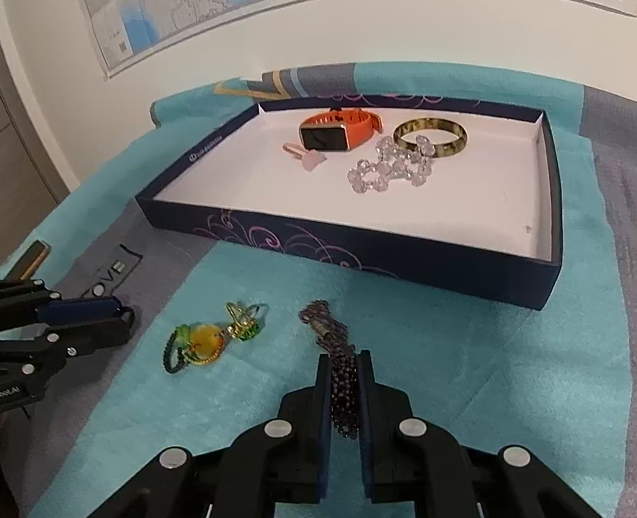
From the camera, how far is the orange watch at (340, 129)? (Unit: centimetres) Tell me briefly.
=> 25.8 centimetres, roughly.
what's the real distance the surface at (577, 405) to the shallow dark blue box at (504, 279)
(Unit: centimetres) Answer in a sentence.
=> I'd say 6.4 centimetres.
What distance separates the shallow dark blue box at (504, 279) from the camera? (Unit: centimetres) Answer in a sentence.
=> The depth is 13.0 centimetres.
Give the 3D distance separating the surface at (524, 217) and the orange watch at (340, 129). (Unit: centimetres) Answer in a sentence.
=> It's about 15.6 centimetres.
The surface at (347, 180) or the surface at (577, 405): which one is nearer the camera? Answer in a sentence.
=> The surface at (577, 405) is the nearer one.
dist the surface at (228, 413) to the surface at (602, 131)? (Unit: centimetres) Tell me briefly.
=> About 38.9 centimetres, straight-line.
